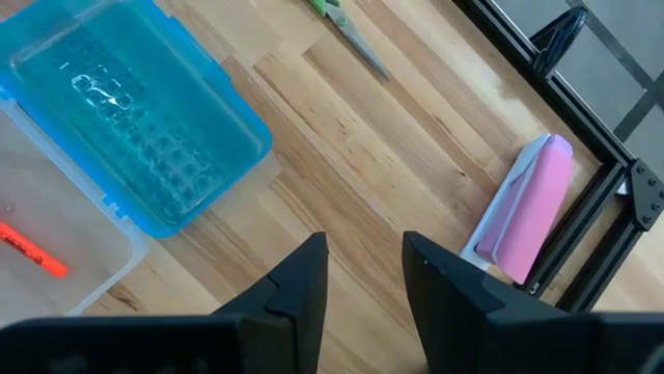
Query: For the TCP to reach the translucent teal lid seen at [111, 77], what translation is needed in the TCP frame in cm?
Result: 22.2 to the left / 4.2 up / 22.9 forward
Query: Is the orange pen seen at [12, 238] on the left or right of the gripper as seen in the photo?
Result: left
Query: would 30 cm of forward travel leave the gripper short of the orange pen seen at [12, 238]
Result: nope
